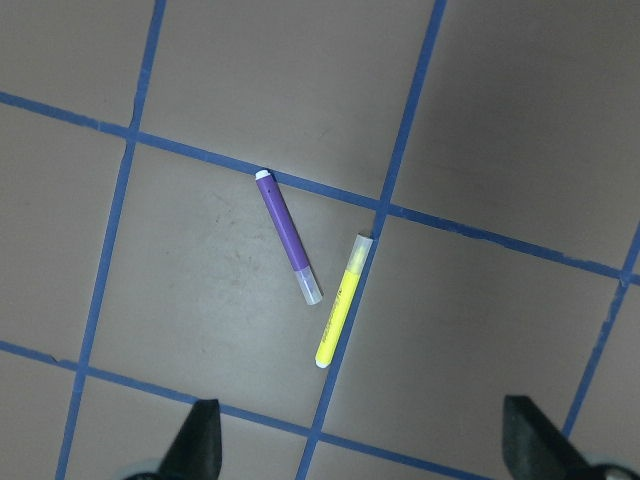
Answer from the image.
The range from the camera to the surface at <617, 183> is 42 cm.
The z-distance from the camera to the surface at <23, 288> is 45 cm.
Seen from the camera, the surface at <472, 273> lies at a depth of 44 cm.
